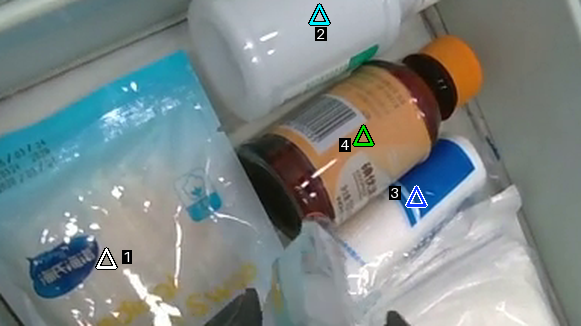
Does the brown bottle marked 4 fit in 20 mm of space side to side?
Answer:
no
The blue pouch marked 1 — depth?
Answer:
199 mm
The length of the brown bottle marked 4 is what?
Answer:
102 mm
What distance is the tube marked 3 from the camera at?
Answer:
235 mm
